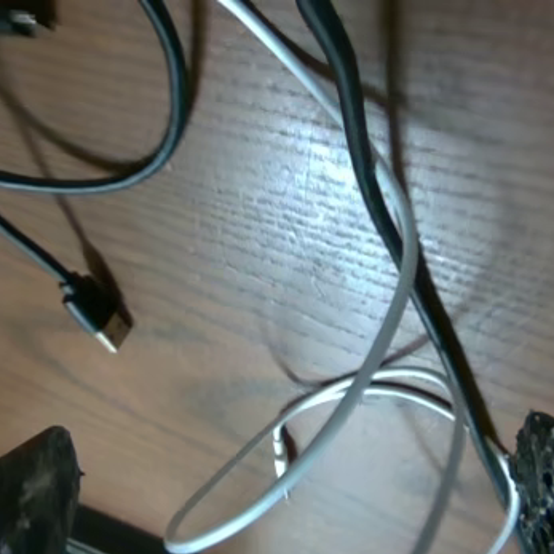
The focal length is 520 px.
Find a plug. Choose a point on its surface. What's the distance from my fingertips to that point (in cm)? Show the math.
Where the fingertips would meet: pixel (281, 475), depth: about 9.5 cm
Plug: pixel (90, 302), depth: about 19.5 cm
Ahead = object depth - fingertip depth = 19.5 - 9.5 = 10.0 cm
Right of the fingertips: about -7.2 cm
Down from the fingertips: about -2.8 cm
Straight-line distance = sqrt(ahead^2 + right^2 + down^2) = sqrt(10.0^2 + (-7.2)^2 + (-2.8)^2) = 12.6 cm
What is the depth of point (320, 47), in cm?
12.0
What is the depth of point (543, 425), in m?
0.087
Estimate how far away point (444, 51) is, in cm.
11.1
